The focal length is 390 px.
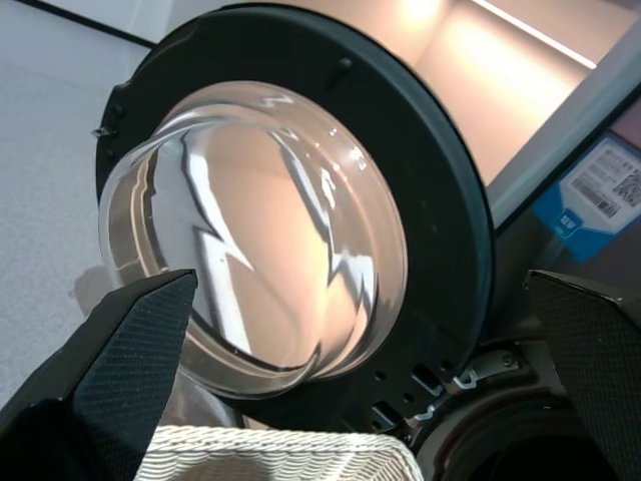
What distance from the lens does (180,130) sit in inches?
12.50

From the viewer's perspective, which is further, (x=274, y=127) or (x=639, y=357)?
(x=274, y=127)

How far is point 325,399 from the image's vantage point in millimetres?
390

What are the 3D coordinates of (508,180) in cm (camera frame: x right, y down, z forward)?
(15.1, -5.1, 30.9)

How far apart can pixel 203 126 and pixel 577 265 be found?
0.301 meters

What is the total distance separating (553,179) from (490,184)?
45 mm

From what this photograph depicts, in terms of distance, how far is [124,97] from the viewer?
366 mm

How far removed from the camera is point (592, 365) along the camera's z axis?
0.085 metres

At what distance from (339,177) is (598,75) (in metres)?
0.186

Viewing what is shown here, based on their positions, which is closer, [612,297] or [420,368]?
[612,297]

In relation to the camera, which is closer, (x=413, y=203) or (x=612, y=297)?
(x=612, y=297)

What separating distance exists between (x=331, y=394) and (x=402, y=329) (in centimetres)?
11.3

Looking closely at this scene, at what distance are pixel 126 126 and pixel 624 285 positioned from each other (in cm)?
43.2

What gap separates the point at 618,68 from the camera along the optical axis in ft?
0.828

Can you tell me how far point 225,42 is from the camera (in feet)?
0.964

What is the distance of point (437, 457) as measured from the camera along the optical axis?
378 millimetres

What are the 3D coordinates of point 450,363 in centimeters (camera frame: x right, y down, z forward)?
(11.0, 9.9, 32.6)

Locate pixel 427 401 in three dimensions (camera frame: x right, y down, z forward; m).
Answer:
(0.096, 0.137, 0.343)

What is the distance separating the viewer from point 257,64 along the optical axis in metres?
0.288

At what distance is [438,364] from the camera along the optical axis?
323 millimetres

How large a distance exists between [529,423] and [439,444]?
9.7 cm
